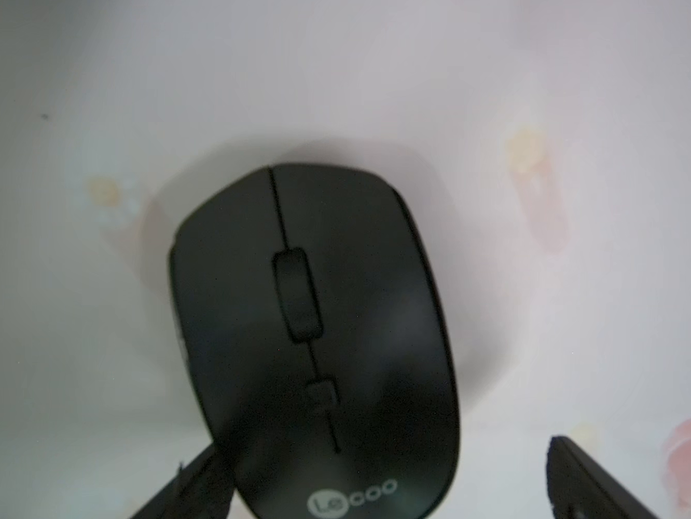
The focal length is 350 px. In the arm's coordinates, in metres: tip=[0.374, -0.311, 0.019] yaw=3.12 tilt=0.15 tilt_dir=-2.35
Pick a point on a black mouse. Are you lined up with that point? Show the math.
Black mouse: pixel (336, 342)
Spot straight below the gripper: (391, 456)
Offset right in the picture: about -0.013 m
Offset up in the picture: about 0.041 m
Picture right, in the arm's axes = (cos(yaw), sin(yaw)) = (cos(3.12), sin(3.12)) = (-1.000, 0.022)
Picture up, in the arm's axes = (-sin(yaw), cos(yaw)) = (-0.022, -1.000)
Move = offset right * picture right + offset up * picture up = -0.013 * (-1.000, 0.022) + 0.041 * (-0.022, -1.000) = (0.012, -0.041) m
Goal = tip + move = (0.374, -0.311) + (0.012, -0.041) = (0.386, -0.352) m
Length of the move = sqrt(0.012^2 + (-0.041)^2) = 0.043 m
Lined up (within 0.02 m)? 0.043 >= 0.02, so no
